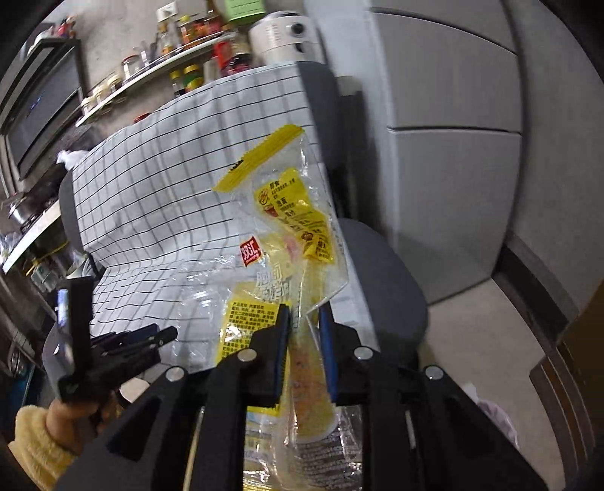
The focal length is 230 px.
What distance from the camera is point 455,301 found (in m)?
0.73

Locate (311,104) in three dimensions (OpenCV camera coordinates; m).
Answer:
(0.021, -0.298, 0.393)

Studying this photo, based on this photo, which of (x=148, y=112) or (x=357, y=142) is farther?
(x=148, y=112)

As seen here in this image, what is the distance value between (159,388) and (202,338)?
243mm

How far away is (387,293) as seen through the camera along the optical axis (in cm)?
27.3

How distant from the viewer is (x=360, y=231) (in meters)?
0.40

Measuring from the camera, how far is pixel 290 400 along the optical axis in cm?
10.5

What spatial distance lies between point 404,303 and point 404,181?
31.5 cm

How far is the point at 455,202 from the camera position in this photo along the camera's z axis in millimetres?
502

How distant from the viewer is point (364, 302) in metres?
0.27

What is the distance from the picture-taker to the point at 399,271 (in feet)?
0.99

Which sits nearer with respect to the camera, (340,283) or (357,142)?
(340,283)

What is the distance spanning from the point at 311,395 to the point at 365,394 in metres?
0.05

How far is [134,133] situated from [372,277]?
572 mm

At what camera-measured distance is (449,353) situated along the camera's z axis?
59.2cm

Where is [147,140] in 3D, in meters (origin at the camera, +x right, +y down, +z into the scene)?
(-0.338, -0.251, 0.384)

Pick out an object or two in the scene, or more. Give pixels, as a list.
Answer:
- yellow-printed snack wrapper (291, 242)

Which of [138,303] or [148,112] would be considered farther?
[148,112]
